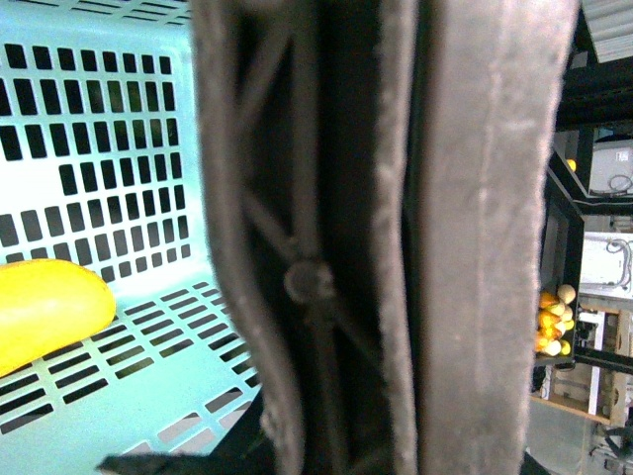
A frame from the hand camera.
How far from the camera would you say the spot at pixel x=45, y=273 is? 22.8cm
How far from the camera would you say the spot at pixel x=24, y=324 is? 21.3cm
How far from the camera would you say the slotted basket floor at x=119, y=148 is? 28.1cm
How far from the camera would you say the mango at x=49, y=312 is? 22.3cm
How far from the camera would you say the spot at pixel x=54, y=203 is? 26.1cm
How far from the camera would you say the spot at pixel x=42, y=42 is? 23.1cm
